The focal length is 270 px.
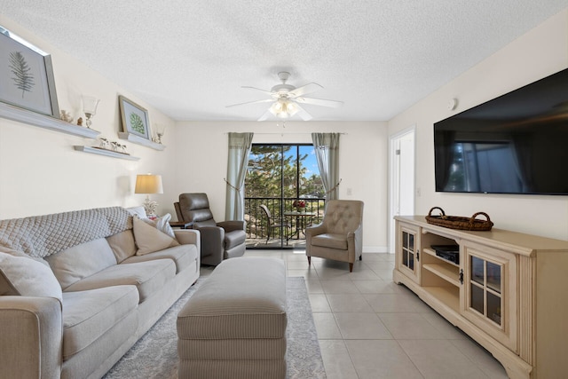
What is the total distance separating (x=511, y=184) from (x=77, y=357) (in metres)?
3.13

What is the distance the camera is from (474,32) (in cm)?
213

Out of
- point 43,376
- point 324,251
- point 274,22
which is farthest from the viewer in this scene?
point 324,251

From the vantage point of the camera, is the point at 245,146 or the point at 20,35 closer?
the point at 20,35

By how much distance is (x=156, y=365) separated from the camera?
175 cm

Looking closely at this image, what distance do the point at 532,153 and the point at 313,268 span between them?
281cm

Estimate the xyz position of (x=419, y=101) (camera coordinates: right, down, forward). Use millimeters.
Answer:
(1950, -1266, 3838)

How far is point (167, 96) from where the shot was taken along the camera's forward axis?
3.70 meters

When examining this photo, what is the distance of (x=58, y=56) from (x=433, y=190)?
433 cm

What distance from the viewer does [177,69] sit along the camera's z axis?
2859mm

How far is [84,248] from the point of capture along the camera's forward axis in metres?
2.23

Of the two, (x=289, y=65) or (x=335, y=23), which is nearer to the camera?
(x=335, y=23)

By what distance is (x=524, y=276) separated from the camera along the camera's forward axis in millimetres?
1562

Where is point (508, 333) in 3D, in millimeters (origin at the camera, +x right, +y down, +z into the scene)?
(1410, 905, 1677)

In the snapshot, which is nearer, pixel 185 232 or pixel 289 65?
pixel 289 65

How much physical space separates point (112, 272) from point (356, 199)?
4009mm

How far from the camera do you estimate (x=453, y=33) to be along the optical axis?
2145 millimetres

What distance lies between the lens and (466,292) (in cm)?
208

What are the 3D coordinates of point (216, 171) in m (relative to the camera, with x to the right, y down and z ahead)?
(-1.27, -0.34, 5.07)

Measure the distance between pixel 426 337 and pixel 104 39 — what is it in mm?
3641

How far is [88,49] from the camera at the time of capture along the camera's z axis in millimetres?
2461

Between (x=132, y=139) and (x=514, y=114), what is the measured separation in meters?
3.99

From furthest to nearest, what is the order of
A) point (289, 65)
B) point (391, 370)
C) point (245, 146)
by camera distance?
point (245, 146) > point (289, 65) > point (391, 370)
